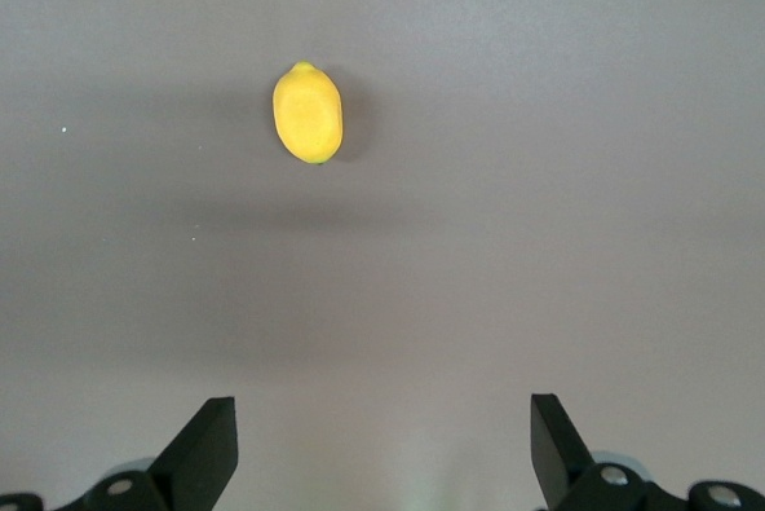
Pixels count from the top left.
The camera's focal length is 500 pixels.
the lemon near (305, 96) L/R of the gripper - Left.
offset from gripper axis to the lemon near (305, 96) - Left: 3.2in; up: 5.3in.
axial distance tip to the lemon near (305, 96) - 11.1in.
